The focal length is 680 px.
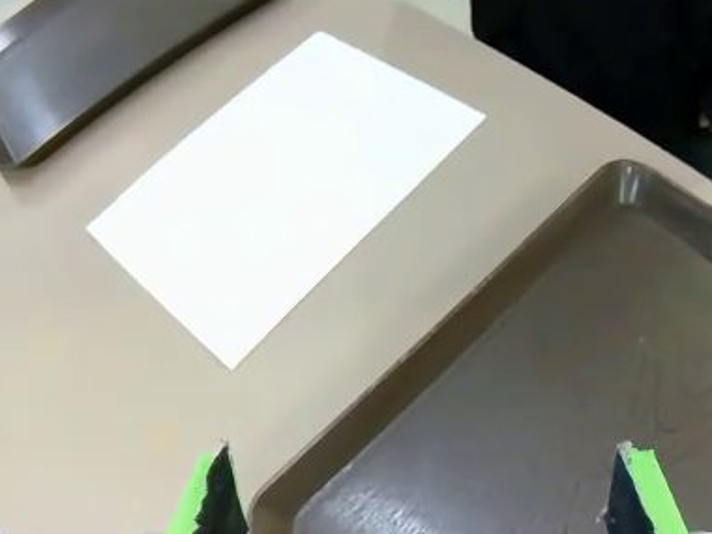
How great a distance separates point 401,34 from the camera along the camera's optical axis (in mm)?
643

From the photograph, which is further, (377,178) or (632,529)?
(377,178)

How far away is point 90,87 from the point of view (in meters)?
0.682

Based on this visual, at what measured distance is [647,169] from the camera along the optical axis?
476 millimetres

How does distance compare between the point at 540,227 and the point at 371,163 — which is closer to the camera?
the point at 540,227

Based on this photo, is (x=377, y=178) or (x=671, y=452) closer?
(x=671, y=452)

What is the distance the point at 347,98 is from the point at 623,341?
32.8 centimetres

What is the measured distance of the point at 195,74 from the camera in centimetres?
66.6

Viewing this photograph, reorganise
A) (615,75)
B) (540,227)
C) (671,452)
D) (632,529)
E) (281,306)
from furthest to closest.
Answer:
1. (615,75)
2. (281,306)
3. (540,227)
4. (671,452)
5. (632,529)

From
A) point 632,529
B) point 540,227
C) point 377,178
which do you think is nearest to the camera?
point 632,529

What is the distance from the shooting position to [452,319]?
440mm

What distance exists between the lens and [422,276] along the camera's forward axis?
1.627ft

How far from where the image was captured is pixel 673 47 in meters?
0.580

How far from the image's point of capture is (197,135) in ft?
2.020

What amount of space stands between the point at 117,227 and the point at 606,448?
436 millimetres

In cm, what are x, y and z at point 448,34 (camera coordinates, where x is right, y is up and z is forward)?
(8.8, 22.8, 63.2)

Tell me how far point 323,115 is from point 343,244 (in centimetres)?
14.4

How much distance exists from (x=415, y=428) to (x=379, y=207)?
0.186 m

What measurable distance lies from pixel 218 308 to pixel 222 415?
87 millimetres

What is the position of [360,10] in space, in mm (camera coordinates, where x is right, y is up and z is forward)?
(1, 268, 675)

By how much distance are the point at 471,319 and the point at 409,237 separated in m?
0.097

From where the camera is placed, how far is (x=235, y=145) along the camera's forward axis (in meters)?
0.600

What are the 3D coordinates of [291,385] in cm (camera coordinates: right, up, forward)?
(-4.6, -8.2, 46.9)
